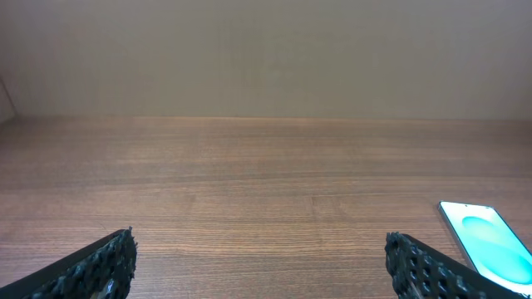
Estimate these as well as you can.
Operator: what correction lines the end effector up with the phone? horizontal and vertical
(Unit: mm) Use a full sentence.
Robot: To aim the arm at the phone, jog it 257 mm right and 163 mm down.
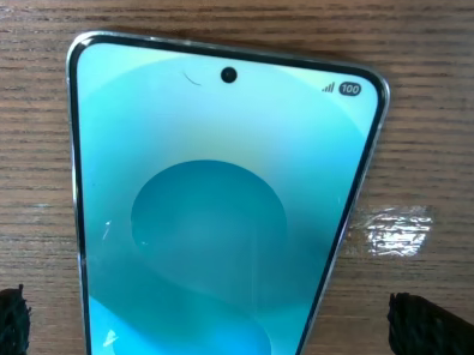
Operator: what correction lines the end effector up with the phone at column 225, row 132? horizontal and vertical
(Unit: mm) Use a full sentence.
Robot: To aim the arm at the phone, jog it 3 mm right and 41 mm up.
